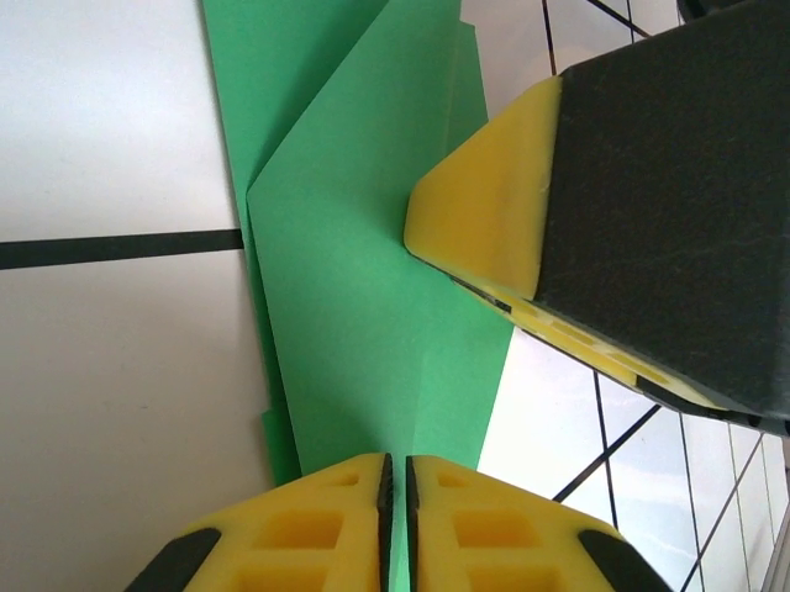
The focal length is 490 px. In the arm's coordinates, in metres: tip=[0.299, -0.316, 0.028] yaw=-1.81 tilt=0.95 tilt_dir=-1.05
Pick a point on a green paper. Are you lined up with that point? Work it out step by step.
Green paper: pixel (390, 352)
Spot straight below the gripper: (335, 462)
Gap right in the image ≈ 0.002 m
Gap up in the image ≈ 0.023 m
Image right, in the arm's axes = (cos(yaw), sin(yaw)) = (cos(-1.81), sin(-1.81)) = (-0.237, -0.972)
Image up, in the arm's axes = (-sin(yaw), cos(yaw)) = (0.972, -0.237)
Move = gap right × image right + gap up × image up = 0.002 × (-0.237, -0.972) + 0.023 × (0.972, -0.237) = (0.022, -0.007) m
New position = tip + move = (0.299, -0.316) + (0.022, -0.007) = (0.321, -0.323) m
Distance to move = √(0.022² + (-0.007)²) = 0.023 m
Lined up (within 0.02 m)? 0.023 ≥ 0.02, so no
